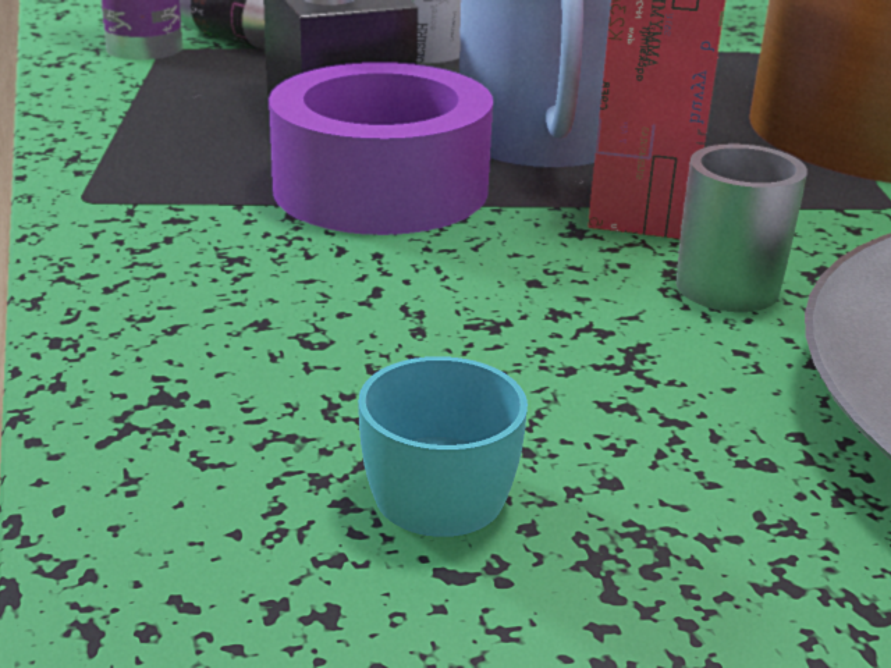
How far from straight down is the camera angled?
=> 60 deg
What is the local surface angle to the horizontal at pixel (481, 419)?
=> 82 deg
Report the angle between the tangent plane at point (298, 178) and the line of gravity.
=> 0 deg
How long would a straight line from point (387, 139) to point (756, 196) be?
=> 16.2 centimeters
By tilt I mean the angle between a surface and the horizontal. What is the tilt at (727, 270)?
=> 88 deg
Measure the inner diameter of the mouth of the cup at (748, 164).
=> 3.8 centimeters
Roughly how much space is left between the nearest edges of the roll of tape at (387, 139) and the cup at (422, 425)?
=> 17.1 centimeters
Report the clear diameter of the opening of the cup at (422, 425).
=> 4.8 centimeters
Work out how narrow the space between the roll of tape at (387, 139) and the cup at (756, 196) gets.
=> 10.5 centimeters
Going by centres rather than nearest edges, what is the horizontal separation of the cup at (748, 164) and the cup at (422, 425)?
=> 19.6 centimeters
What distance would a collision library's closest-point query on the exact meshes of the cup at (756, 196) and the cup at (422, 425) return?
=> 14.7 centimeters
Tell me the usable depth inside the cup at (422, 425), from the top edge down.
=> 2.9 centimeters
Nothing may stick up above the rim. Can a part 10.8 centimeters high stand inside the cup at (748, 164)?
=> No
